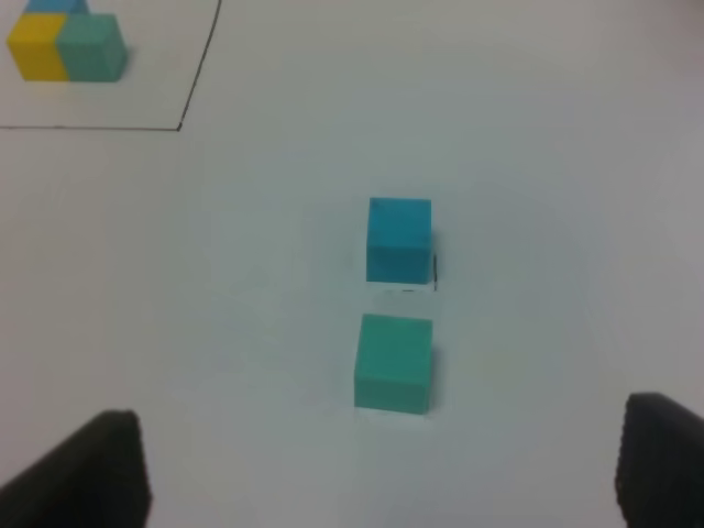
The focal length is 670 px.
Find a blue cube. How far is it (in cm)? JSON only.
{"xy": [399, 239], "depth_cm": 41.6}
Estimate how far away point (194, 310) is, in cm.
42.9
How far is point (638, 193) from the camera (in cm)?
49.1
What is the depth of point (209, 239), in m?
0.466
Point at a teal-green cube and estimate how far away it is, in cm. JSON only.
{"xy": [394, 352], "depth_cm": 37.0}
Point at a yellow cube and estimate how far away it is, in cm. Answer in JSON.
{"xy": [33, 37], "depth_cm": 54.1}
